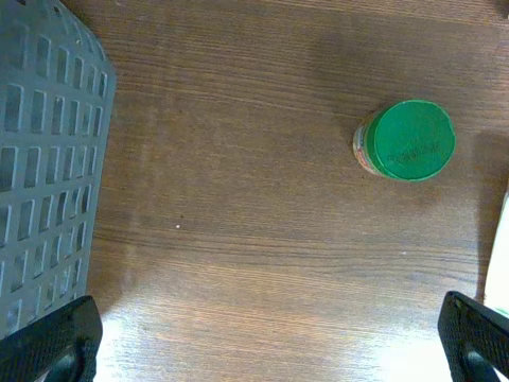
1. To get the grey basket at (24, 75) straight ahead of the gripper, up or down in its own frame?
It's up in the gripper's frame.
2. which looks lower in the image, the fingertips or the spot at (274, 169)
The fingertips are lower in the image.
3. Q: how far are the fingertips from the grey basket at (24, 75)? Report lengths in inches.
Around 8.5 in to the grey basket at (24, 75).
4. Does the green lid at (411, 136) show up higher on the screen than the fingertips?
Yes.
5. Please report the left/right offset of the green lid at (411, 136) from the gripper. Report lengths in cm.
About 11.2 cm right, I think.
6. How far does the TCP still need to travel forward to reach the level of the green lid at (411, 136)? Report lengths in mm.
198 mm or so.
